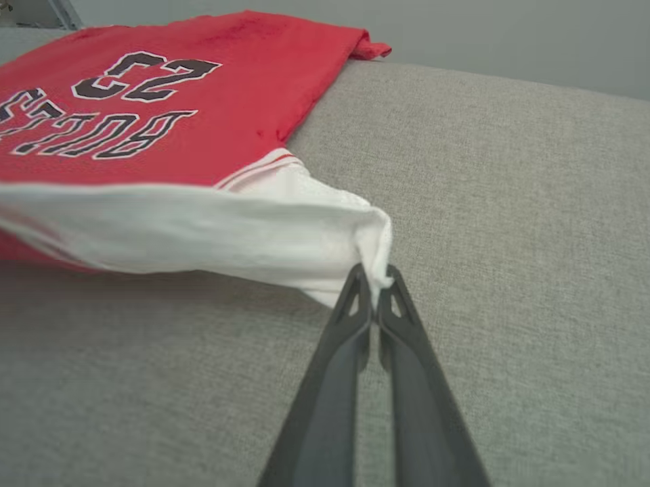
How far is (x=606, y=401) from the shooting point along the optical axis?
124 millimetres

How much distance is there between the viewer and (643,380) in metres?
0.13

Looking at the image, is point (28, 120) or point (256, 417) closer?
point (256, 417)

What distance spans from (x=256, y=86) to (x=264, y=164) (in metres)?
0.10

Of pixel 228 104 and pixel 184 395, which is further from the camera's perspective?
pixel 228 104

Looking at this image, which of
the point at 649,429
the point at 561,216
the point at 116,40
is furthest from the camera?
the point at 116,40

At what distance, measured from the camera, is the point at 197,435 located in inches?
5.36

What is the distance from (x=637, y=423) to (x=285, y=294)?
0.525ft

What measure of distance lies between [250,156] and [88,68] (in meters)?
0.21

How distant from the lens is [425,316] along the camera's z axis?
151 millimetres

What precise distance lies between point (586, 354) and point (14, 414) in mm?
251

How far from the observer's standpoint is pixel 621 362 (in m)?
0.13

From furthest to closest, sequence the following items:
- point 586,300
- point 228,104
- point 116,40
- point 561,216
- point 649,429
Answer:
point 116,40
point 228,104
point 561,216
point 586,300
point 649,429

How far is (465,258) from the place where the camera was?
0.17 metres

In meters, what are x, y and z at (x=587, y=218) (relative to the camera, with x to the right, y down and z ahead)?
(0.151, -0.014, 0.175)

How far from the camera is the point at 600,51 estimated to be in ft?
1.29

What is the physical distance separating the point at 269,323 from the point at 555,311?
0.443 ft

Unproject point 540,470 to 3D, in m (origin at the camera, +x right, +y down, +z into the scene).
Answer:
(0.081, 0.086, 0.115)

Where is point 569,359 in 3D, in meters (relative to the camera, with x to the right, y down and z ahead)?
(0.107, 0.051, 0.134)

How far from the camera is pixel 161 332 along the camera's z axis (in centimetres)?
16.0

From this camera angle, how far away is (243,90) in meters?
0.26

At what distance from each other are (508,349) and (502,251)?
0.05 meters
